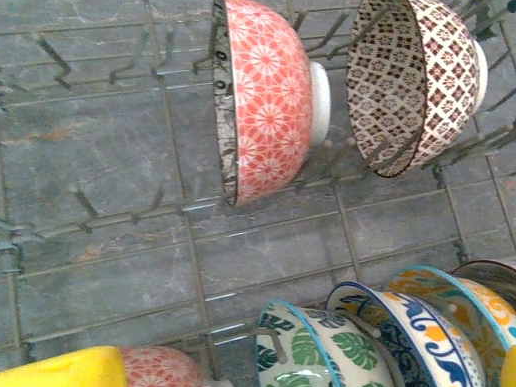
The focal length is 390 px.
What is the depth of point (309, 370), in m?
0.263
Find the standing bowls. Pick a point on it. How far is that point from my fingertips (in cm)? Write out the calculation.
Where the fingertips would meet: pixel (314, 364), depth ≈ 9.3 cm
Standing bowls: pixel (269, 91), depth ≈ 17.6 cm
Ahead = object depth - fingertip depth = 17.6 - 9.3 = 8.3 cm
Right of the fingertips ≈ -2.0 cm
Down from the fingertips ≈ -9.2 cm
Straight-line distance = sqrt(ahead^2 + right^2 + down^2) = sqrt(8.3^2 + (-2.0)^2 + (-9.2)^2) = 12.6 cm
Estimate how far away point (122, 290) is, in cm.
28.0
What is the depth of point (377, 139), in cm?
29.1
